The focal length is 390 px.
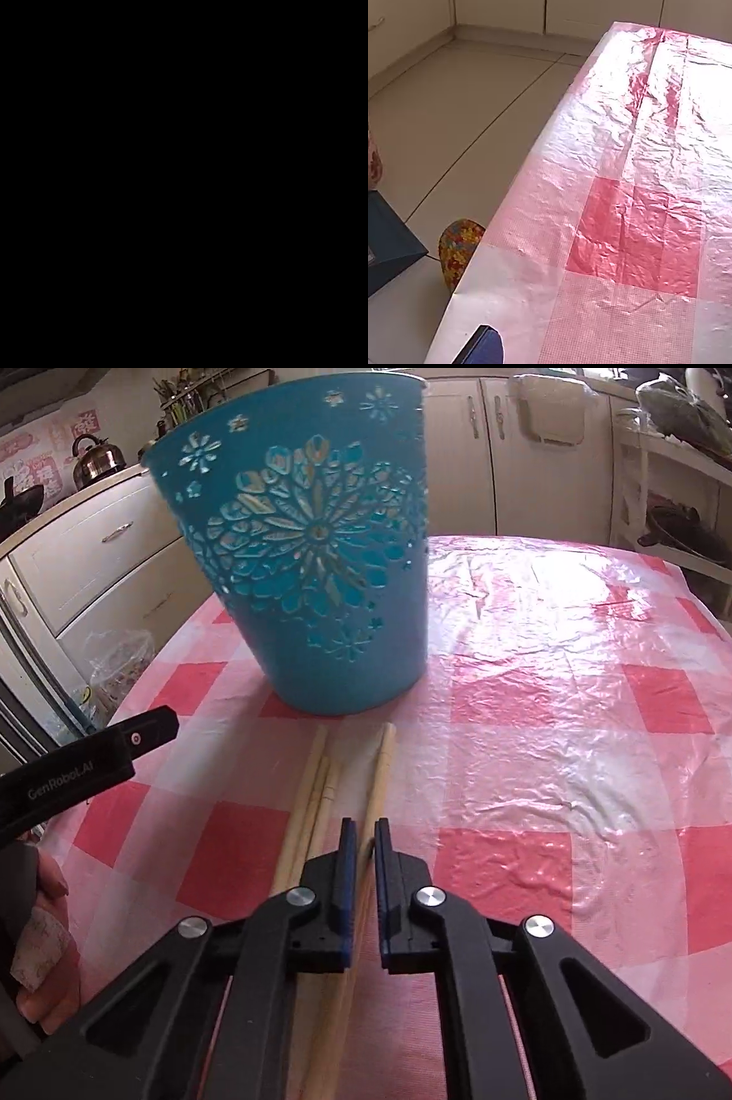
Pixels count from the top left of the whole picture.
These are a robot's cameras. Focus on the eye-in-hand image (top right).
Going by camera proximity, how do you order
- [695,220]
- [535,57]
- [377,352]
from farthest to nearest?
[535,57] → [377,352] → [695,220]

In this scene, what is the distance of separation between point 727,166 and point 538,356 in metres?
0.144

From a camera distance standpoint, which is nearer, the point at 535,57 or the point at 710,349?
the point at 710,349

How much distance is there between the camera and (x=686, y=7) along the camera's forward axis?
0.979m

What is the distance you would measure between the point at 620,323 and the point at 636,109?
0.140 metres

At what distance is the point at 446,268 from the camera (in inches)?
23.39

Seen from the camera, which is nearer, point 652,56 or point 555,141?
point 555,141

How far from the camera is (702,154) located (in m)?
0.206

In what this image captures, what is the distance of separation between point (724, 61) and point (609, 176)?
183 millimetres

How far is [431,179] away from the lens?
861mm

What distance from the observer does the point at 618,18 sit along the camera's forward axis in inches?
43.12

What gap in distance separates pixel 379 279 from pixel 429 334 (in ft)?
0.469

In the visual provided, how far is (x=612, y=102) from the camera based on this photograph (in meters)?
0.237

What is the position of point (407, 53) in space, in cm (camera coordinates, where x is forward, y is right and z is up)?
(119.2, -49.1, 42.5)

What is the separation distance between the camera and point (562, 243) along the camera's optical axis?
16.1 centimetres

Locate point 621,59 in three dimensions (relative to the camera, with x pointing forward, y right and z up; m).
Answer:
(0.279, 0.050, 0.092)

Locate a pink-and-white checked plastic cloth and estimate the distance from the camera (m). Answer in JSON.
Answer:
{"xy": [624, 204], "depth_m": 0.178}

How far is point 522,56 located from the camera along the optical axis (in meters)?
1.252
